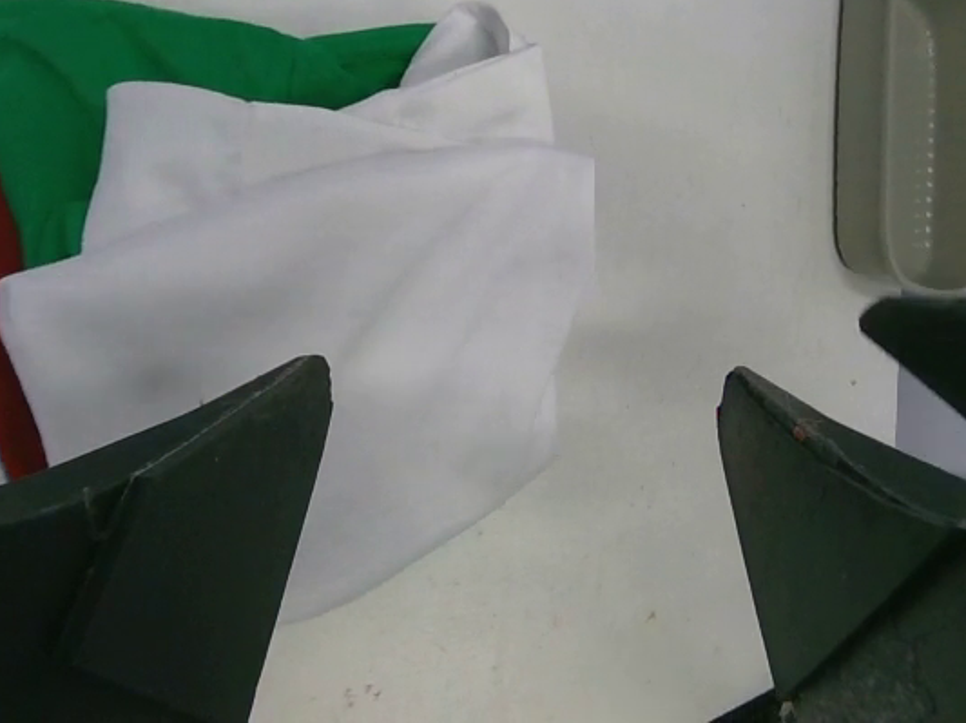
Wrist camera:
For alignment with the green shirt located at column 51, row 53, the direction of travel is left.
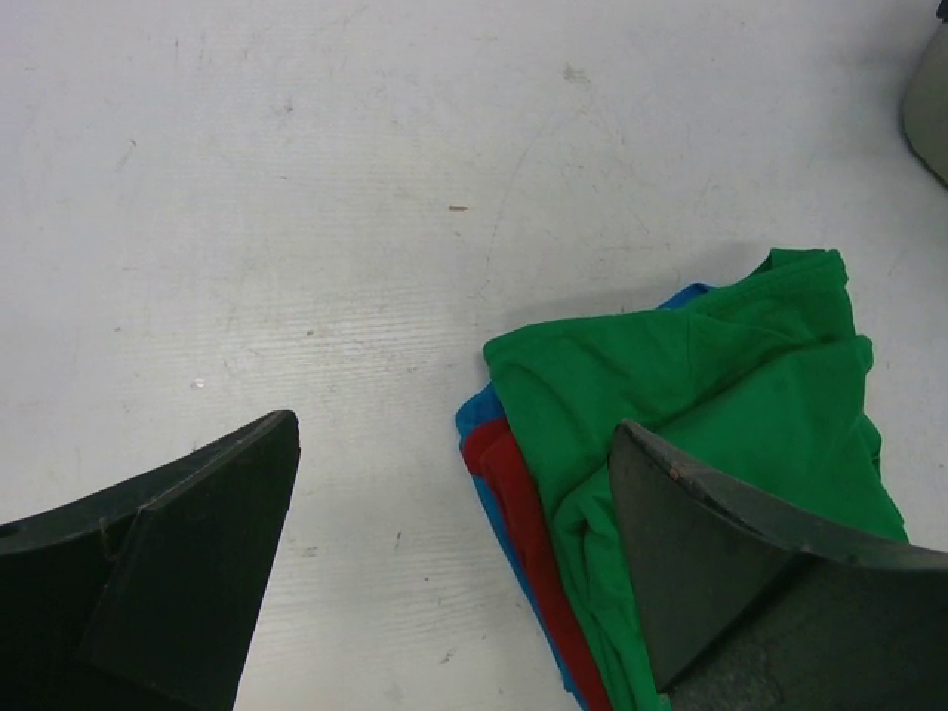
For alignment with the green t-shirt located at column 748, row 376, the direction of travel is right.
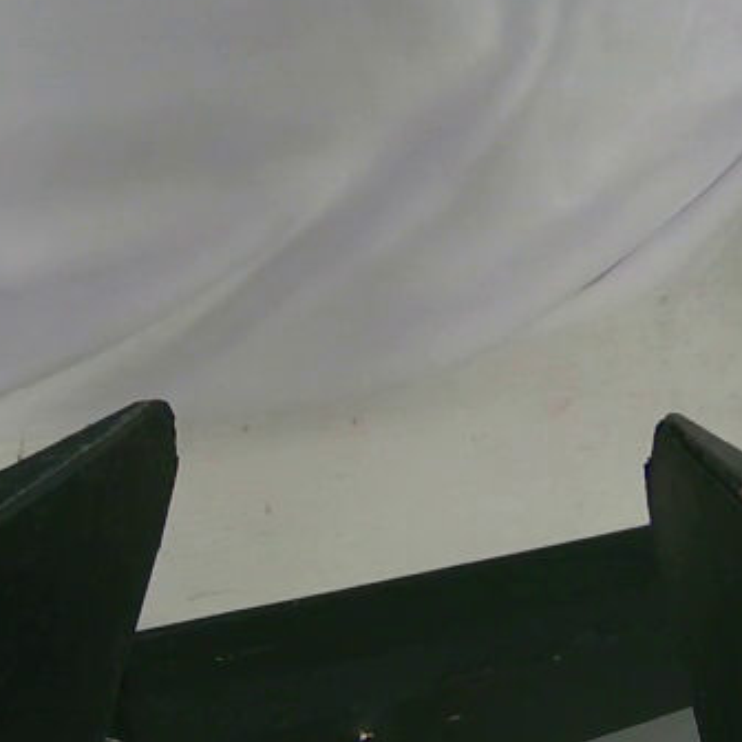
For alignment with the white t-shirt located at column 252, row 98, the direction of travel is left.
